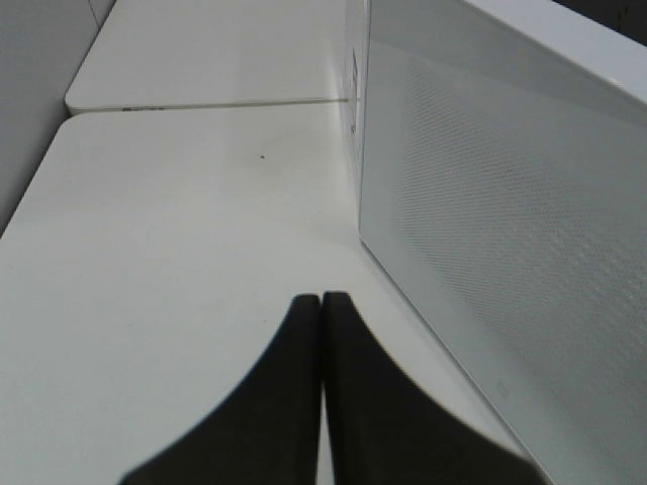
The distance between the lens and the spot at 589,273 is 8.9 inches.
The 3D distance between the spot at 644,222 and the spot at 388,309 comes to 9.5 inches.
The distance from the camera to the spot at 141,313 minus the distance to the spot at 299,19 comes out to -14.1 inches.
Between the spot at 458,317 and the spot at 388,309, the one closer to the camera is the spot at 458,317.
